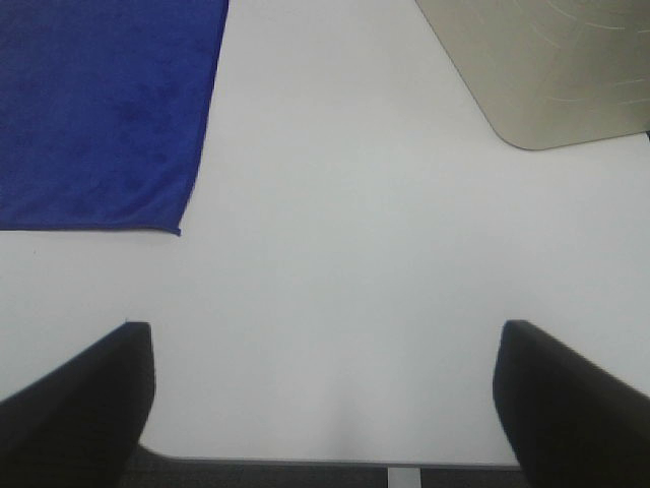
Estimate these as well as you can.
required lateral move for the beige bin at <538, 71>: right
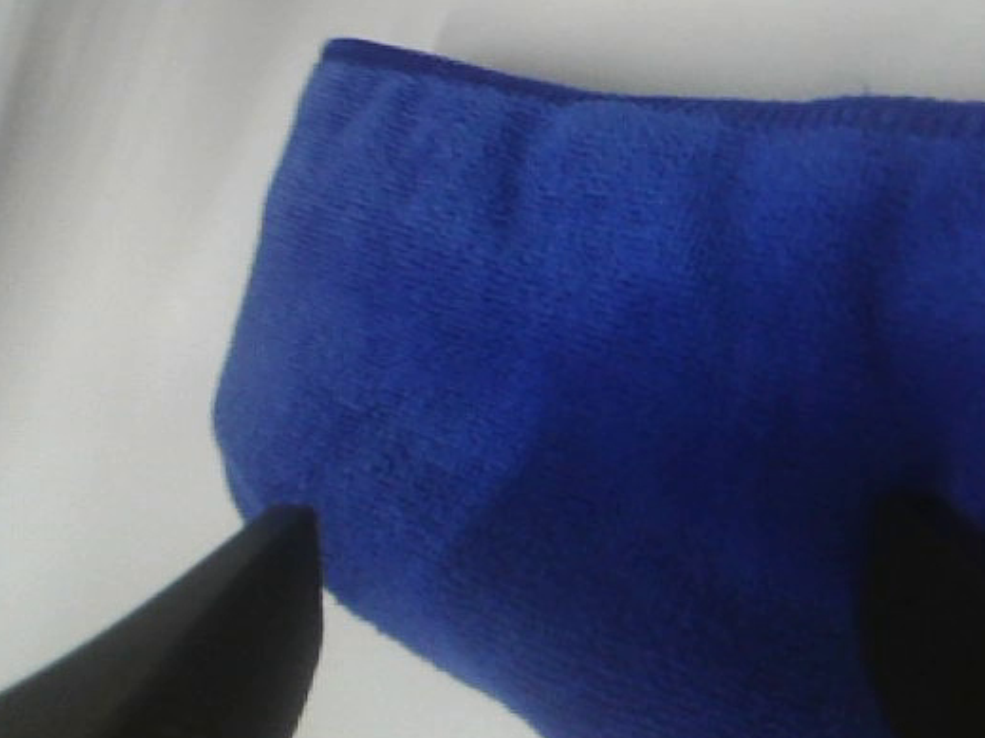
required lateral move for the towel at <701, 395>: right
